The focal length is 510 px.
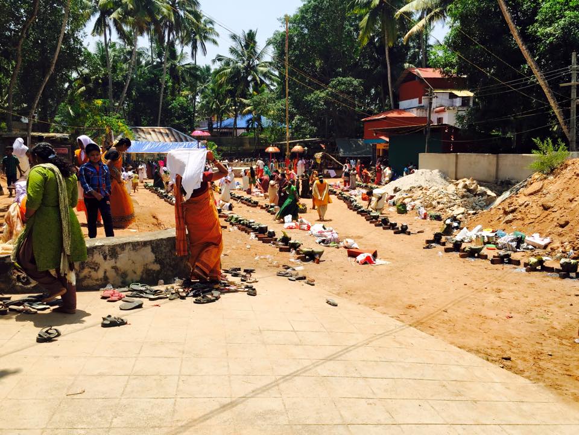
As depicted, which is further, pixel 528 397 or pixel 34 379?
pixel 528 397

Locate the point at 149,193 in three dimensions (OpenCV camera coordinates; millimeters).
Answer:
(-6505, -1105, 23531)

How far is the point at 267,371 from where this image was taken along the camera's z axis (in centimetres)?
426

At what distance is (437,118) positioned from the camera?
3388 cm

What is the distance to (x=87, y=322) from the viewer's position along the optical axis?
4.91 meters

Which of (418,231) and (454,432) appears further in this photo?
(418,231)

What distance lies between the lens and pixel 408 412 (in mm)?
3846

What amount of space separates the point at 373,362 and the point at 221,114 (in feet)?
150

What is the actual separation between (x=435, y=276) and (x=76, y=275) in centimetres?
648

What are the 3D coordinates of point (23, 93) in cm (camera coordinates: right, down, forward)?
(-1832, -850, 3497)

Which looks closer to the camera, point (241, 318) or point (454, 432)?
point (454, 432)

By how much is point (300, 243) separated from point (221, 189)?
9871 mm

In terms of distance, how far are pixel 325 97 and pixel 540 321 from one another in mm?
33532

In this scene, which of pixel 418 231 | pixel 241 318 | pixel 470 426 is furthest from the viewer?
pixel 418 231

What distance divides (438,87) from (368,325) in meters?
32.1

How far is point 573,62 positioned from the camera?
53.3 ft

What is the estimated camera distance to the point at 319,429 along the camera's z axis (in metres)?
3.42

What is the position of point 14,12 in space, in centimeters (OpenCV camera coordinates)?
(-1457, -1080, 2684)

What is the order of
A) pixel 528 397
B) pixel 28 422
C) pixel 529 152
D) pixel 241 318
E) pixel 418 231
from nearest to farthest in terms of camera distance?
pixel 28 422 < pixel 528 397 < pixel 241 318 < pixel 418 231 < pixel 529 152

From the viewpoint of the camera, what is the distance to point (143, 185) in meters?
27.4

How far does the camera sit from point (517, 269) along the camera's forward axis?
10.2m

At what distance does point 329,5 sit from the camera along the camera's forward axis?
40.0 m

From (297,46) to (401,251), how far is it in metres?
33.0
